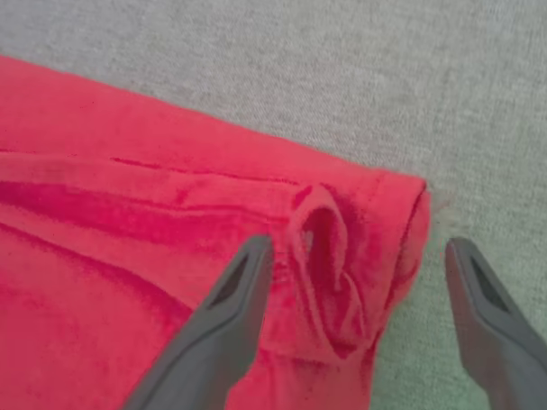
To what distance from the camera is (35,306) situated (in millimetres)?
165

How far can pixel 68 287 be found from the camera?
0.537ft

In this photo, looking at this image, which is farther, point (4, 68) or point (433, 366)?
point (4, 68)

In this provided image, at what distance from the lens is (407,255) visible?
0.14m

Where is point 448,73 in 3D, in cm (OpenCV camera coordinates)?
(6.5, -4.9, 15.6)

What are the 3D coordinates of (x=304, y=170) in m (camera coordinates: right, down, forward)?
(0.010, -0.011, 0.149)

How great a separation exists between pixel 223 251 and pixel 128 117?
6.5 cm

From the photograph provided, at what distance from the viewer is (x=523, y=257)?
131 millimetres

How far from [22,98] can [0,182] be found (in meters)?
0.03

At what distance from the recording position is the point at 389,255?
0.437ft

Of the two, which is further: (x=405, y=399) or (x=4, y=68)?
(x=4, y=68)

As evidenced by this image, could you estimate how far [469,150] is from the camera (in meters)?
0.15

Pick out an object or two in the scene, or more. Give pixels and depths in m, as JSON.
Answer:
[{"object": "red cloth", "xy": [331, 272], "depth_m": 0.136}]

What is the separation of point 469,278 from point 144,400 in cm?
6.3

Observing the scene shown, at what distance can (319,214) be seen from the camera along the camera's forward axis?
0.14 metres

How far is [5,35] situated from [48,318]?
0.411 ft

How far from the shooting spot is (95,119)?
6.95 inches
